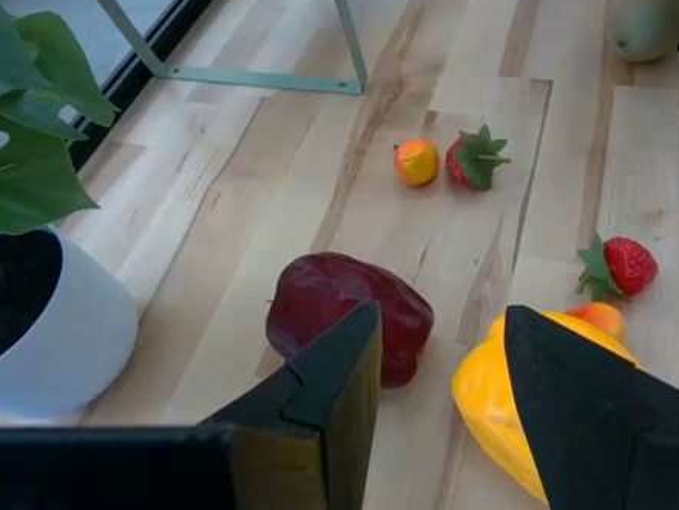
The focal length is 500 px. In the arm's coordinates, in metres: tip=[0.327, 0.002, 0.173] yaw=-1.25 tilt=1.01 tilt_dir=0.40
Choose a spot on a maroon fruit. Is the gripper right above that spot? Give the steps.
Maroon fruit: pixel (321, 291)
Going straight down, the gripper lands at: (460, 483)
Error right in the picture ≈ -0.061 m
Error up in the picture ≈ 0.074 m
Picture right, in the arm's axes = (cos(yaw), sin(yaw)) = (cos(-1.25), sin(-1.25)) = (0.315, -0.949)
Picture up, in the arm's axes = (-sin(yaw), cos(yaw)) = (0.949, 0.315)
Move = error right · picture right + error up · picture up = -0.061 · (0.315, -0.949) + 0.074 · (0.949, 0.315) = (0.051, 0.081) m
Target = tip + move = (0.327, 0.002) + (0.051, 0.081) = (0.378, 0.083) m
Length of the move = √(0.051² + 0.081²) = 0.096 m
Lined up (within 0.02 m)? 0.096 ≥ 0.02, so no
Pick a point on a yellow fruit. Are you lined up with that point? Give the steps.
Yellow fruit: pixel (493, 399)
Going straight down, the gripper lands at: (460, 483)
Error right in the picture ≈ 0.016 m
Error up in the picture ≈ 0.019 m
Picture right, in the arm's axes = (cos(yaw), sin(yaw)) = (cos(-1.25), sin(-1.25)) = (0.315, -0.949)
Picture up, in the arm's axes = (-sin(yaw), cos(yaw)) = (0.949, 0.315)
Move = error right · picture right + error up · picture up = 0.016 · (0.315, -0.949) + 0.019 · (0.949, 0.315) = (0.023, -0.009) m
Target = tip + move = (0.327, 0.002) + (0.023, -0.009) = (0.350, -0.007) m
Length of the move = √(0.023² + (-0.009)²) = 0.025 m
Lined up (within 0.02 m)? 0.025 ≥ 0.02, so no
